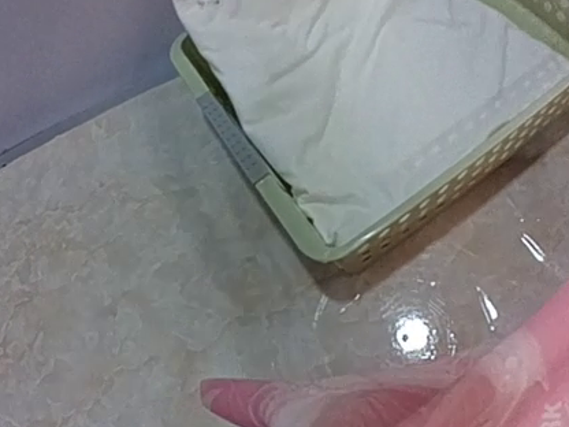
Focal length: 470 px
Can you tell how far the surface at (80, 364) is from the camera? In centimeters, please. 34 cm
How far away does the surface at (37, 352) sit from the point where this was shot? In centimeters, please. 36 cm
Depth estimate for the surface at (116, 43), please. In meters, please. 0.39 m
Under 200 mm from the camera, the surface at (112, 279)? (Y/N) N
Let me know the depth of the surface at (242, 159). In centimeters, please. 27 cm
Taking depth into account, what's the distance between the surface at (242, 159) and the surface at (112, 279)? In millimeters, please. 170 mm
